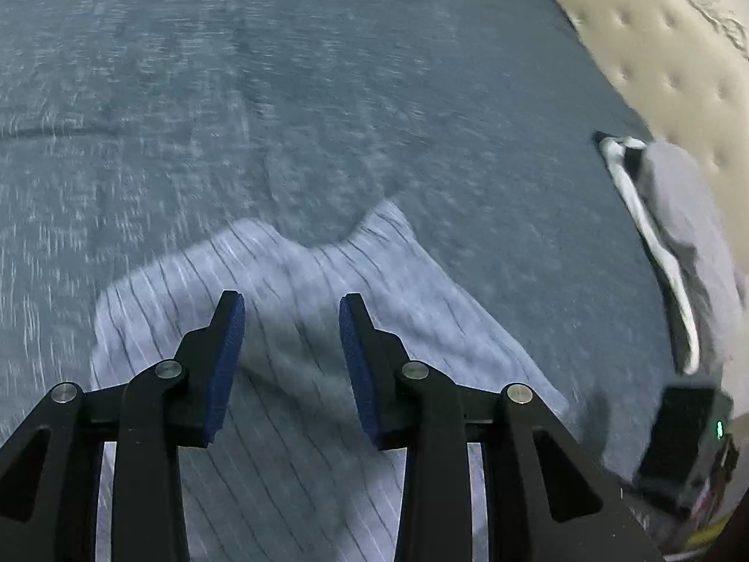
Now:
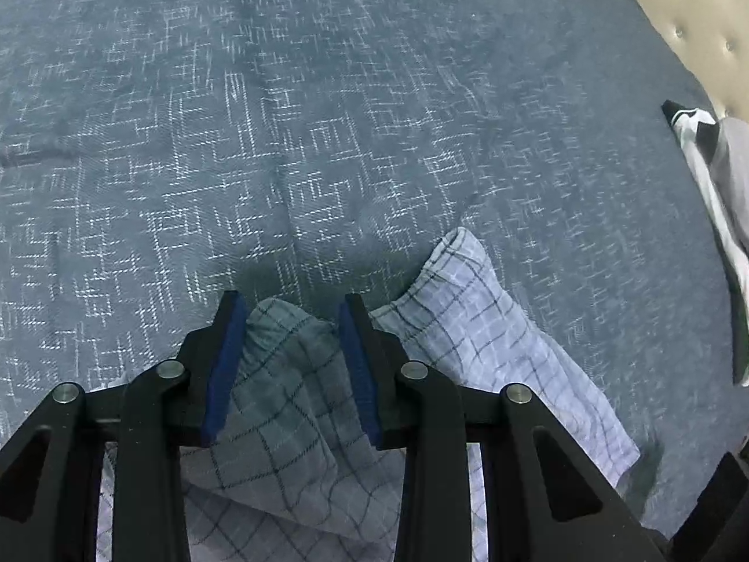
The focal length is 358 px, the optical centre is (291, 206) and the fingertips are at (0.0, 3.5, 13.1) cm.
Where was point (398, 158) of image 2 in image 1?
[345, 155]
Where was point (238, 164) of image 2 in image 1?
[237, 150]
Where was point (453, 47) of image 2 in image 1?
[396, 84]
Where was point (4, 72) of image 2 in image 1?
[52, 67]
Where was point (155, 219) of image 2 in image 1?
[178, 180]
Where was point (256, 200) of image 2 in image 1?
[249, 173]
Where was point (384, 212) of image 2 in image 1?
[335, 189]
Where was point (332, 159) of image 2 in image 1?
[300, 153]
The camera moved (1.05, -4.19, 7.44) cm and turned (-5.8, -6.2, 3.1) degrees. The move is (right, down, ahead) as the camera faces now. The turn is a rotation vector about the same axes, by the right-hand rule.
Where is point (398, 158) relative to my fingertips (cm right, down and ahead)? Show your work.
Same point in image 1: (345, 155)
Lens distortion: small
Without the rotation = (345, 155) rotated by (5.8, 6.2, -3.1) degrees = (383, 112)
Disparity in y = 112 - 158 = -46 px
Pixels from centre = 112 - 206 = -94 px
Depth = (focal length × move down - pixels from centre × move ahead) / disparity = (358 × (-4.19) - (-94) × 7.44) / (-46) = (-1500.02 - (-699.36)) / (-46) = -800.66 / (-46) = 17.4 cm
Right of the camera ≈ 5.4 cm
Down from the camera ≈ -2.4 cm
From the fingertips = (right, down, depth) - fingertips = (5.4, -2.4, 17.4) - (0.0, 3.5, 13.1) = (5.4, -5.9, 4.3) cm
Between the fingers? no
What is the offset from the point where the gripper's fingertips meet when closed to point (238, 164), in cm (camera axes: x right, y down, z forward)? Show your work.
Same point in image 1: (237, 150)
Lens distortion: small
Without the rotation = (237, 150) rotated by (5.8, 6.2, -3.1) degrees = (271, 115)
Disparity in y = 115 - 164 = -49 px
Pixels from centre = 115 - 206 = -91 px
Depth = (focal length × move down - pixels from centre × move ahead) / disparity = (358 × (-4.19) - (-91) × 7.44) / (-49) = (-1500.02 - (-677.04)) / (-49) = -822.98 / (-49) = 16.8 cm
Right of the camera = (x - centre x) × depth / focal length = (238 - 291) × 16.8 / 358 = -2.5 cm
Down from the camera = (y - centre y) × depth / focal length = (164 - 206) × 16.8 / 358 = -2.0 cm
From the fingertips = (right, down, depth) - fingertips = (-2.5, -2.0, 16.8) - (0.0, 3.5, 13.1) = (-2.5, -5.5, 3.7) cm
Between the fingers? no
